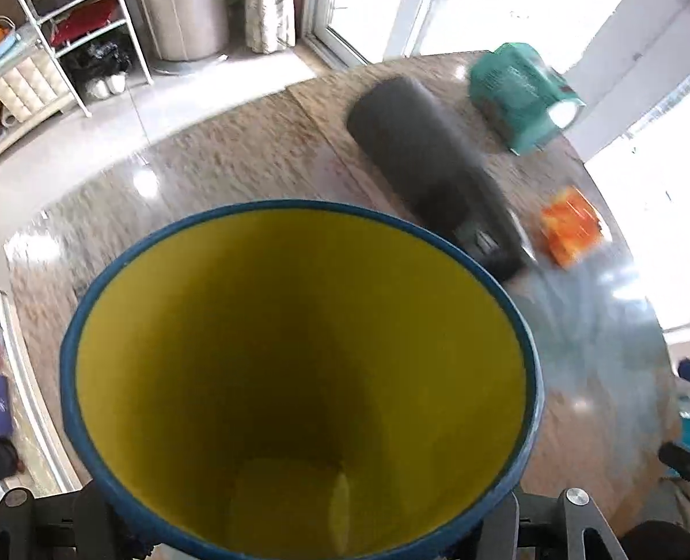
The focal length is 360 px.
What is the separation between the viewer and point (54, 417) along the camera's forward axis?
0.201 m

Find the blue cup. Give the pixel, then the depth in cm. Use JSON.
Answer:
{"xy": [297, 373], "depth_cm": 10.7}

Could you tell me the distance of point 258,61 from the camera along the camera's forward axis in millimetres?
1286

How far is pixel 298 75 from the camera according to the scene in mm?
1289

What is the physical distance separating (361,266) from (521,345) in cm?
4.2

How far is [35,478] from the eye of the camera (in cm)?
38.1

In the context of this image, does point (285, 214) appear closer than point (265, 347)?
Yes

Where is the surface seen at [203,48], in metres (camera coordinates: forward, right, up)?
(1.182, -0.555, 1.009)

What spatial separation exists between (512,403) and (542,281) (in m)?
0.303

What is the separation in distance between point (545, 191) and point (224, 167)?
340mm

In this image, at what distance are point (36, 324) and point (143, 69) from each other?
141.6 cm

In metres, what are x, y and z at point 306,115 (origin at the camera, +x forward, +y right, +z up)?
(0.318, -0.033, 0.161)

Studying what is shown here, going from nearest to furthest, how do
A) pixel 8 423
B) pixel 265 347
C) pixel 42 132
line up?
pixel 265 347, pixel 8 423, pixel 42 132

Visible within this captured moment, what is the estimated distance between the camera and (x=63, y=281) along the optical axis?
0.768ft

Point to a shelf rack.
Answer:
[78,27]

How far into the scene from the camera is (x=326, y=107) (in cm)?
32.4

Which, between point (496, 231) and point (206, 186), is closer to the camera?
point (496, 231)

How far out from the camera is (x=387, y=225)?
0.080 m

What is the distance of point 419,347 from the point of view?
0.288 ft
